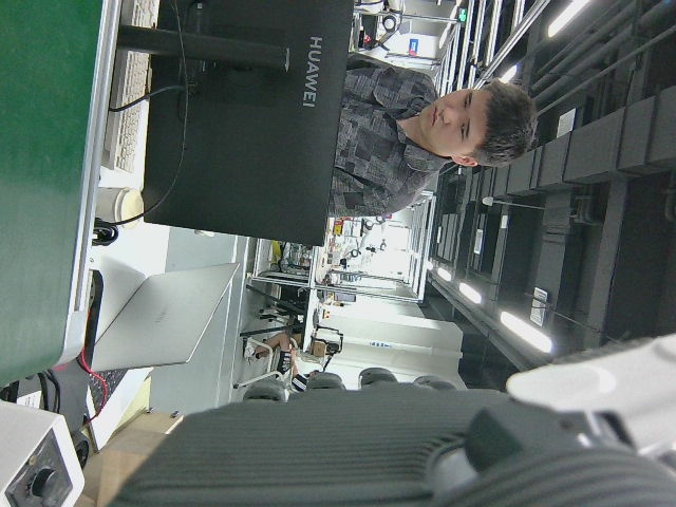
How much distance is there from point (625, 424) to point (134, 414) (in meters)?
1.06

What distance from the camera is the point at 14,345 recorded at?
31.6cm

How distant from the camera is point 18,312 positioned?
0.31 m

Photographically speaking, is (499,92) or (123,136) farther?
(499,92)

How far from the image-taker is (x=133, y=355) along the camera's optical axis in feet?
2.66

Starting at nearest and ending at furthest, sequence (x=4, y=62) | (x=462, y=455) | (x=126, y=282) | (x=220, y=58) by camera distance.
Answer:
(x=462, y=455), (x=4, y=62), (x=220, y=58), (x=126, y=282)

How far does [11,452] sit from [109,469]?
523 mm

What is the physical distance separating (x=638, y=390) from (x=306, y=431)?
5.6 centimetres

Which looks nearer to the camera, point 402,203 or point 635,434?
point 635,434

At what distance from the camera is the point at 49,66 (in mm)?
297

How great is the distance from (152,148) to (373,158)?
0.52 m

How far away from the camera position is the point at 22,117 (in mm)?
281

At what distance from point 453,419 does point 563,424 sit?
0.064 ft

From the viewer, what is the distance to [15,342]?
31.6 cm

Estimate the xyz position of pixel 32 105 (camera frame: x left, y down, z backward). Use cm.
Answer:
(18.1, -9.0, -28.7)

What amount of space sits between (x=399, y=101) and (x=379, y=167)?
16.0 cm

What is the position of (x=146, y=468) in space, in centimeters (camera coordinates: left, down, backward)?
(3.0, 3.3, -7.6)

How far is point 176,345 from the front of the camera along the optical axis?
2.650 ft

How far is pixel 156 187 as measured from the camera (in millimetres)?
811

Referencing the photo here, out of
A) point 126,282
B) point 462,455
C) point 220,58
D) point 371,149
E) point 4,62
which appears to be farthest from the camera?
point 371,149

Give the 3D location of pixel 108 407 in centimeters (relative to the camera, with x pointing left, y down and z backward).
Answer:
(41.8, 27.1, -88.4)

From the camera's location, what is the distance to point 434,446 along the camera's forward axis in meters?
0.08

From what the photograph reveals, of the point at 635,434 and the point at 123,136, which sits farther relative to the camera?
the point at 123,136
